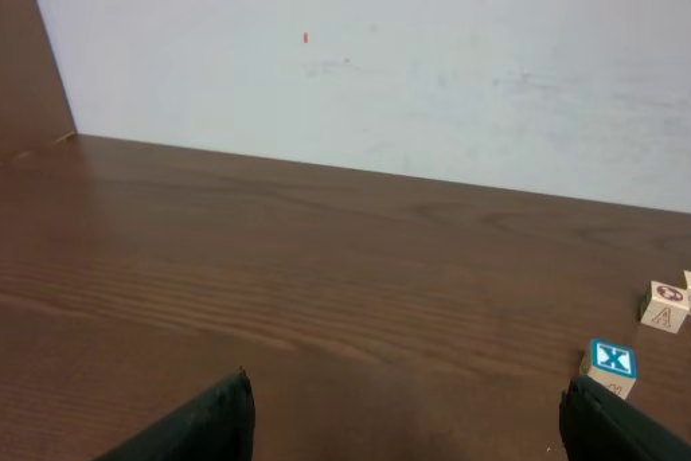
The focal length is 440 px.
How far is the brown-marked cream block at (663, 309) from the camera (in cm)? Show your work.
Actual span ≈ 3.6 cm
Edges: (658, 327), (671, 287)
Span in the image = sqrt((671 - 658)^2 + (327 - 287)^2) = 42 px
Depth = focal length * actual span / span in the image = 440 * 3.6 / 42 = 37.7 cm
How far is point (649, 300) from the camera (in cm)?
37.7
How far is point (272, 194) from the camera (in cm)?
53.8
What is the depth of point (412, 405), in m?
0.29
